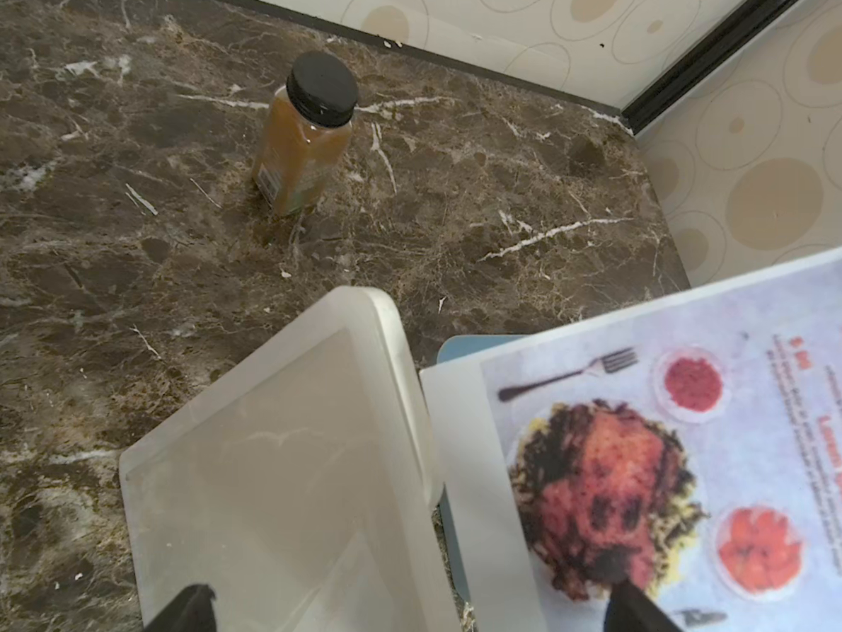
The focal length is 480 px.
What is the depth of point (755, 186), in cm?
61.8
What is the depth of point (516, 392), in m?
0.112
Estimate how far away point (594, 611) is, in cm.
10.1
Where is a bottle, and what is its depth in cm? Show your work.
Position in the image: (308, 131)
Edge pixels: (282, 215), (330, 54)
Apparent span = √((330 − 282)² + (215 − 54)²) = 168 px
True span ≈ 10.9 cm
Distance from the camera = focal length × true span ÷ apparent span = 480 × 10.9 ÷ 168 = 31.1 cm
